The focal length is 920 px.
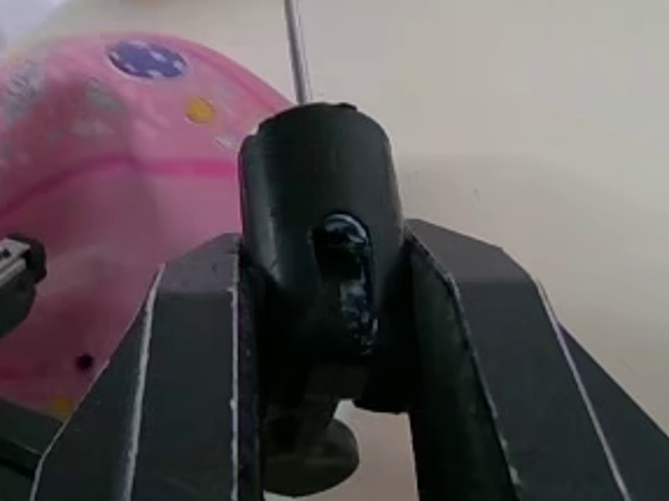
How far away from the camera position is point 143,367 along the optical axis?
0.234ft

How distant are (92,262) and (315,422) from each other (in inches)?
7.40

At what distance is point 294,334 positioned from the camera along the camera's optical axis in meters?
0.087

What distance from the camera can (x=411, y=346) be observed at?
8.8 cm

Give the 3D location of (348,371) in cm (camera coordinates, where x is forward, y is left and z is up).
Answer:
(8.7, -0.1, -1.1)

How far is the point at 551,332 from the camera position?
76 mm

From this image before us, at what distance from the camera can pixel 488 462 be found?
67 mm

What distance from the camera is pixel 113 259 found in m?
0.265

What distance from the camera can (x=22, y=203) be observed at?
267 mm

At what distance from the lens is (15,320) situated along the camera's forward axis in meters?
0.229

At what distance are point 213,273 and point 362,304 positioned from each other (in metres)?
0.014

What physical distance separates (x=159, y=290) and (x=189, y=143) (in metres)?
0.182

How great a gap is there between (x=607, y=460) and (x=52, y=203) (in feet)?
0.742

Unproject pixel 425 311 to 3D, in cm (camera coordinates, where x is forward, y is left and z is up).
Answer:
(8.6, -0.8, -0.5)

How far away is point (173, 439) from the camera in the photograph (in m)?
0.065

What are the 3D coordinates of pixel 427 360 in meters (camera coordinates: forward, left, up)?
(0.084, -0.008, -0.010)
